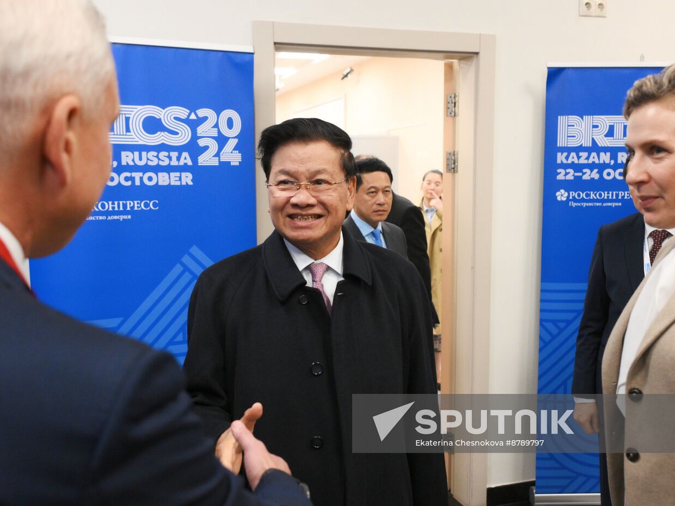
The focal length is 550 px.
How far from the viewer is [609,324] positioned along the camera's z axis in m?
2.40

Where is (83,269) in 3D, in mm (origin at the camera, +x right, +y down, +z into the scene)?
(-1070, 67, 2300)

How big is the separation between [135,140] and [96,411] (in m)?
2.11

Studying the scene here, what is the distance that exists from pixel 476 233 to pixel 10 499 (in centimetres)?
282

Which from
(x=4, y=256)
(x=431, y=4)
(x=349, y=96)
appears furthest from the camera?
(x=349, y=96)

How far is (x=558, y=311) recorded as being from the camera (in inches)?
119

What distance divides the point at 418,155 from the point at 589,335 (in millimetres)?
4933

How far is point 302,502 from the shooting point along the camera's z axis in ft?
2.32

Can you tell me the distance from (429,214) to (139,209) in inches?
143

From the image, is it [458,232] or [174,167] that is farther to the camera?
[458,232]

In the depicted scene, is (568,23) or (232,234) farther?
(568,23)

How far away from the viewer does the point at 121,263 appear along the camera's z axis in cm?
236

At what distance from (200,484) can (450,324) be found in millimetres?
2821

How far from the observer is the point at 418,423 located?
66.6 inches

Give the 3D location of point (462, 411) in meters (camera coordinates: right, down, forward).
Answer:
(0.73, 0.92, 3.23)

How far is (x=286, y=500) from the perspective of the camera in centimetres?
70

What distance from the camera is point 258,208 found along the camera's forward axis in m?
2.65

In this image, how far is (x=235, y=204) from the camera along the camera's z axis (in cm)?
254

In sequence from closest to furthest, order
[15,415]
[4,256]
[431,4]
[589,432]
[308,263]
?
[15,415], [4,256], [308,263], [589,432], [431,4]

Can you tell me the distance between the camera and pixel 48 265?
2.25 metres

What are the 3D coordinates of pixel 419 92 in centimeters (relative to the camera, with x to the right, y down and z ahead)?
(103, -202, 700)

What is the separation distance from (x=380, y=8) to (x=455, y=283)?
5.03 ft

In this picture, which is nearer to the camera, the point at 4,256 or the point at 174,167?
the point at 4,256
